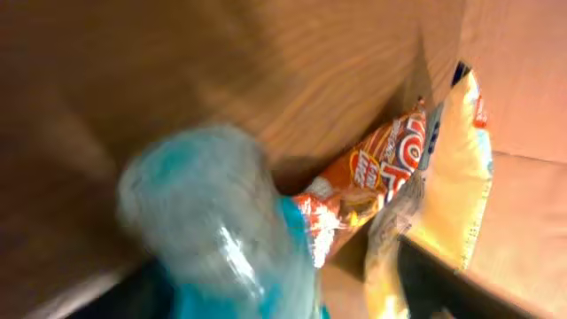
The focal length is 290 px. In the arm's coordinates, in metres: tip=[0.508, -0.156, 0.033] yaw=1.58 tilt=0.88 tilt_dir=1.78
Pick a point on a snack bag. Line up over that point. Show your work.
Snack bag: pixel (444, 211)
Going straight down, the gripper lands at: (280, 263)
Offset right in the picture ≈ 0.176 m
Offset up in the picture ≈ -0.041 m (measured in the arm's xy plane; from this camera angle, the point appears above the landing spot)
Picture right, in the arm's axes = (cos(yaw), sin(yaw)) = (cos(1.58), sin(1.58)) = (-0.009, 1.000)
Picture up, in the arm's axes = (-sin(yaw), cos(yaw)) = (-1.000, -0.009)
Move = offset right × picture right + offset up × picture up = 0.176 × (-0.009, 1.000) + (-0.041) × (-1.000, -0.009) = (0.039, 0.176) m
New position = tip + move = (0.508, -0.156) + (0.039, 0.176) = (0.547, 0.020) m
Distance to move = √(0.039² + 0.176²) = 0.180 m
Lined up before moving (within 0.02 m)? 0.180 ≥ 0.02, so no
